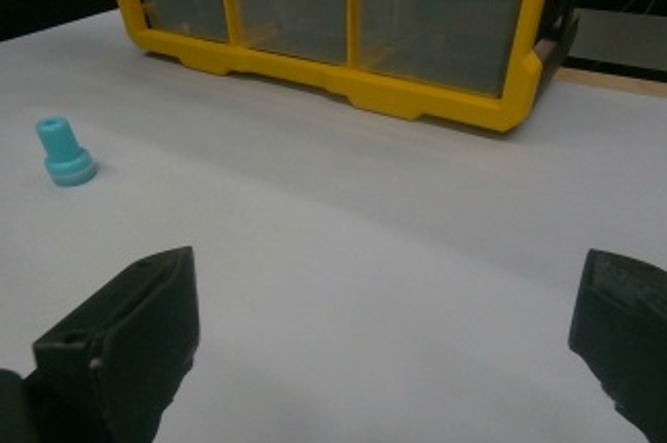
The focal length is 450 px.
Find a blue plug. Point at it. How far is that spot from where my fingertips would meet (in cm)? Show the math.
Where the fingertips would meet: at (374, 282), depth ~ 11.2 cm
Blue plug: at (69, 162), depth ~ 27.2 cm
Ahead = object depth - fingertip depth = 27.2 - 11.2 = 16.0 cm
Right of the fingertips ~ -17.3 cm
Down from the fingertips ~ -6.1 cm
Distance = sqrt(ahead**2 + right**2 + down**2) = sqrt(16.0**2 + (-17.3)**2 + (-6.1)**2) = 24.3 cm
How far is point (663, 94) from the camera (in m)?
0.361
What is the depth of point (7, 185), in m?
0.282
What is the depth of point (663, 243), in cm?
22.6
